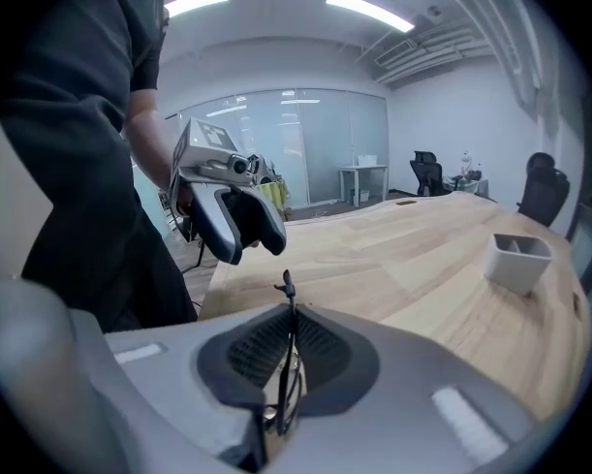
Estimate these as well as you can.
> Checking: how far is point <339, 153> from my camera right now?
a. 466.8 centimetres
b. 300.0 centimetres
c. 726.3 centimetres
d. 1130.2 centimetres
b
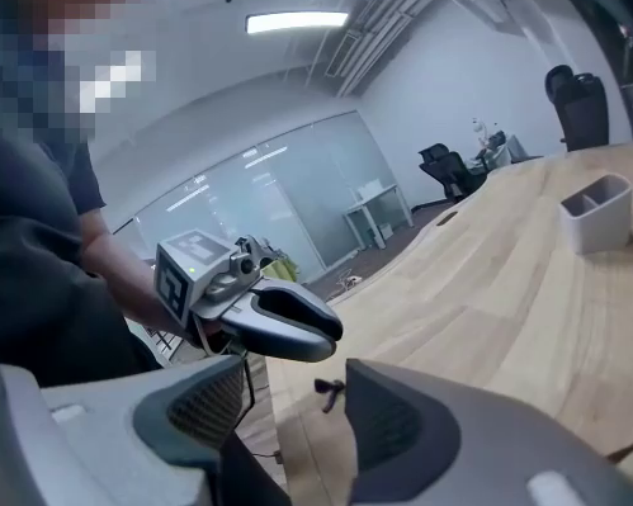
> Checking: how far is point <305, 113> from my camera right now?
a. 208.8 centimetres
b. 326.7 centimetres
b
